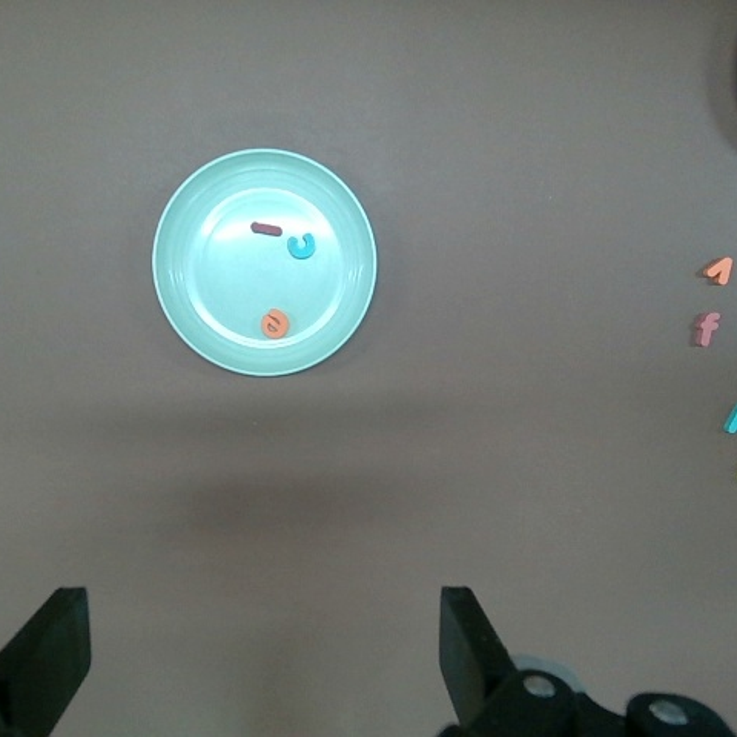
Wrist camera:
Input: camera to the green plate located at x=223, y=269 distance pls
Use m. No need to be exact.
Output: 0.54 m.
Input: If I want the fingers aimed exactly at the green plate located at x=223, y=269, how do I shift them without going forward? Use m. No need to be exact.
Output: Left 0.06 m and up 0.12 m.
